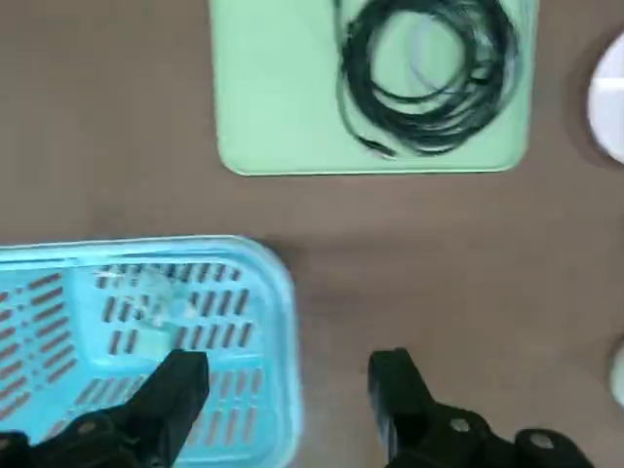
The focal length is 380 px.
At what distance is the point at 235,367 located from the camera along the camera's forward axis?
503mm

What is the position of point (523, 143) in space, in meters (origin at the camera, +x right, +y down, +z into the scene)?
(0.263, -0.119, 0.473)

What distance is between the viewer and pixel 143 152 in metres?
0.46

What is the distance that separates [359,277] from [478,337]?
0.19m

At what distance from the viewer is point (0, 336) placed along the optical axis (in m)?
0.38

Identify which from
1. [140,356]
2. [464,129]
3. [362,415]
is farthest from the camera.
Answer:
[362,415]

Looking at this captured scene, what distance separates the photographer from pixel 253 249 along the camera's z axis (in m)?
0.31

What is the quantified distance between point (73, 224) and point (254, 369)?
0.973ft

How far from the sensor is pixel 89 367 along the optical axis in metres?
0.50

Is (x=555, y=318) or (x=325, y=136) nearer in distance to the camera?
(x=325, y=136)

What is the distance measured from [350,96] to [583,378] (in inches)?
20.31

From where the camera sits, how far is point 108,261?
12.33 inches

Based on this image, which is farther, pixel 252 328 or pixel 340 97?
pixel 252 328

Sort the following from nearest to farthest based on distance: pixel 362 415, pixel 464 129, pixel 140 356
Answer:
pixel 464 129 < pixel 140 356 < pixel 362 415

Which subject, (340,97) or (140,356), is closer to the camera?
(340,97)

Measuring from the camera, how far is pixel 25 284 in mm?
413

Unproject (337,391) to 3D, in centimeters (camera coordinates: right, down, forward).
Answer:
(3.2, 21.5, 52.7)

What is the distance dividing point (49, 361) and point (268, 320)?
0.990 feet

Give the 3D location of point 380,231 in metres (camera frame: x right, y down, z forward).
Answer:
(0.085, -0.008, 0.489)

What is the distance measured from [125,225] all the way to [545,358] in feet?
1.97

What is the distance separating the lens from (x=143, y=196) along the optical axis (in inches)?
18.52

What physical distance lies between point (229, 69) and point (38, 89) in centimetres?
22.7

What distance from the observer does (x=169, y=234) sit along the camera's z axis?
18.90 inches
